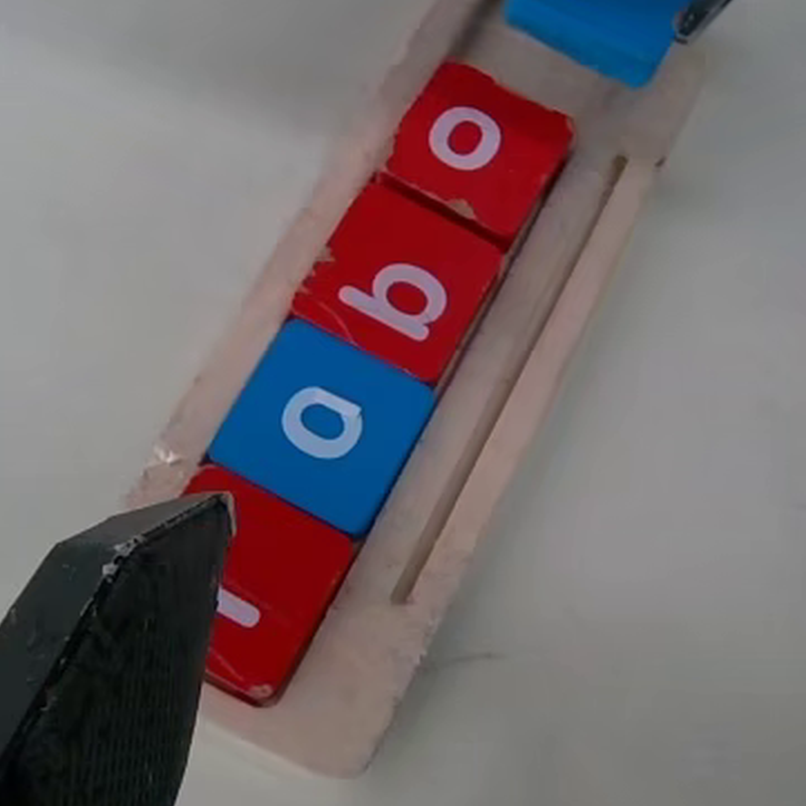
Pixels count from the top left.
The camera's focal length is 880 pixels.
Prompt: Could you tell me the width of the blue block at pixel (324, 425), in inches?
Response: Around 1.2 inches.

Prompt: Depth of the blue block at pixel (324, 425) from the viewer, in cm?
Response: Around 15.6 centimeters.

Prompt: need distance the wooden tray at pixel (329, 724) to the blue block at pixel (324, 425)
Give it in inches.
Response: Around 2.0 inches.

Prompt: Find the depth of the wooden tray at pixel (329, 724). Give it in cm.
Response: Around 14.9 centimeters.

